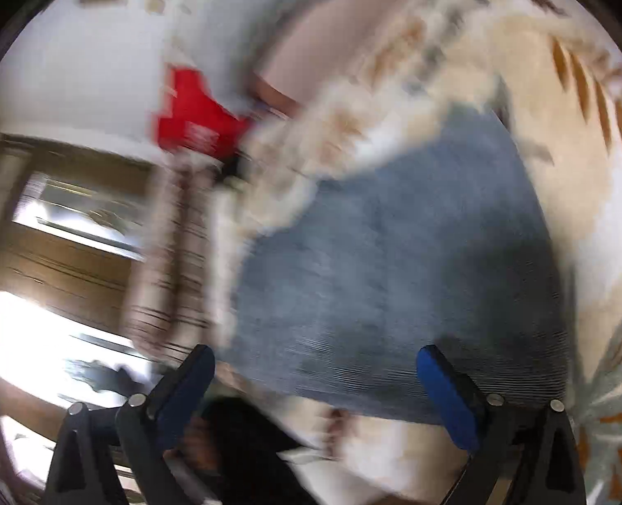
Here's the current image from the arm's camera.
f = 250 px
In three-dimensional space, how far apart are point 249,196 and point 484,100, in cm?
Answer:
roughly 55.4 centimetres
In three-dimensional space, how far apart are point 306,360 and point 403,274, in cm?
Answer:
roughly 12.0 centimetres
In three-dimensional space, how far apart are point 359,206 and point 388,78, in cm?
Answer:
roughly 21.5 centimetres
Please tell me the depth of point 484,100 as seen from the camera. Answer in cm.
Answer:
Roughly 13.1 centimetres from the viewpoint.
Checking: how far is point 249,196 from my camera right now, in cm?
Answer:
The depth is 60.9 centimetres.
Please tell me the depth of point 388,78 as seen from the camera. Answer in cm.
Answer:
26.8 centimetres or so.
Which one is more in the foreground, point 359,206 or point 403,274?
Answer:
Looks like point 403,274.
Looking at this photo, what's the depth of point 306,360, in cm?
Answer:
Estimated at 21.4 centimetres.
